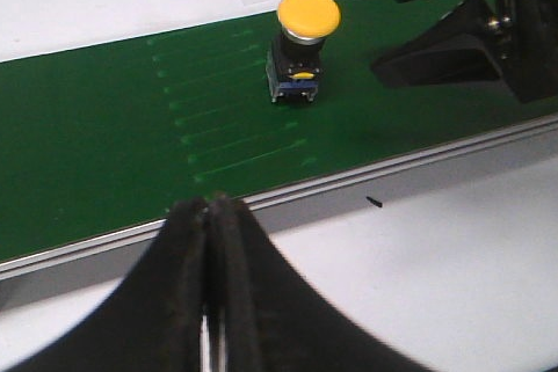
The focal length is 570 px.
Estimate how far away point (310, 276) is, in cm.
39.7
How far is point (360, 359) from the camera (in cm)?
6.4
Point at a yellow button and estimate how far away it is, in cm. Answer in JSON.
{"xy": [308, 12], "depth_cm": 34.1}
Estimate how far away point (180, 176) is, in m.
0.356
